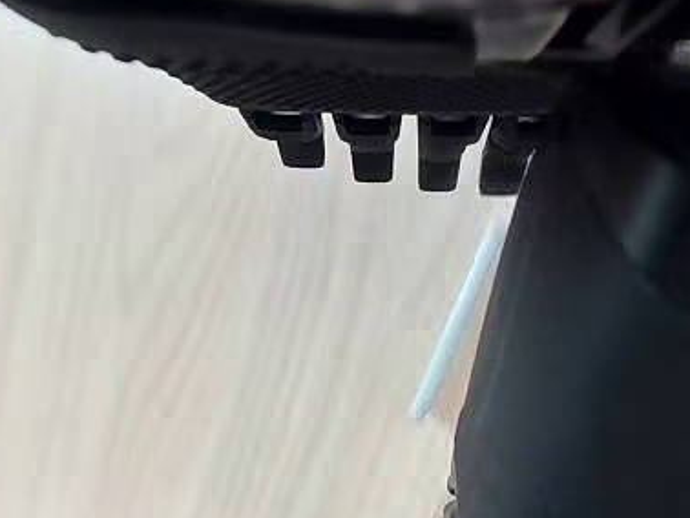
Camera-to-point at <515, 338> range? Use a full sentence. Answer: Looking through the camera, the point at <515, 338> is about 0.070 m away.
Roughly how far is the point at <533, 331> from the point at <513, 81> in the actual scene? Use a full sentence. Answer: The point at <533, 331> and the point at <513, 81> are 0.031 m apart.
At what distance from the camera does the point at <470, 509> appear? Use a full sentence. Answer: From where the picture was taken, the point at <470, 509> is about 0.080 m away.
depth of the point at <349, 73>
Use a full sentence. Answer: The point at <349, 73> lies at roughly 0.066 m from the camera.
What's the camera depth reading for the point at <497, 456>? Use a full sentence. Answer: Seen from the camera, the point at <497, 456> lies at a depth of 0.073 m.
camera to the point at <533, 331> distance pls
Use a full sentence. Answer: The range from the camera to the point at <533, 331> is 0.066 m.
